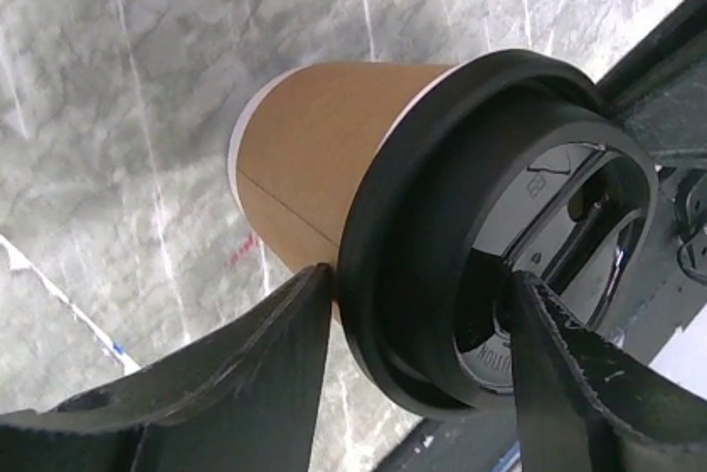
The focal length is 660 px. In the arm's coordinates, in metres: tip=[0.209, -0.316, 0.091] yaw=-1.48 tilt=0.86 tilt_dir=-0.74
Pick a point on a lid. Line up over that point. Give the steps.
Lid: pixel (489, 219)
Where the gripper would land: (417, 283)
Gap right in the image ≈ 0.003 m
Gap up in the image ≈ 0.021 m
Image right, in the arm's axes = (cos(yaw), sin(yaw)) = (cos(-1.48), sin(-1.48)) = (0.091, -0.996)
Image up, in the arm's axes = (-sin(yaw), cos(yaw)) = (0.996, 0.091)
Move = gap right * image right + gap up * image up = 0.003 * (0.091, -0.996) + 0.021 * (0.996, 0.091) = (0.021, -0.001) m
Goal = tip + move = (0.209, -0.316) + (0.021, -0.001) = (0.230, -0.317) m
Length of the move = sqrt(0.021^2 + (-0.001)^2) = 0.021 m
Lined up before moving (within 0.02 m)? 0.021 >= 0.02, so no
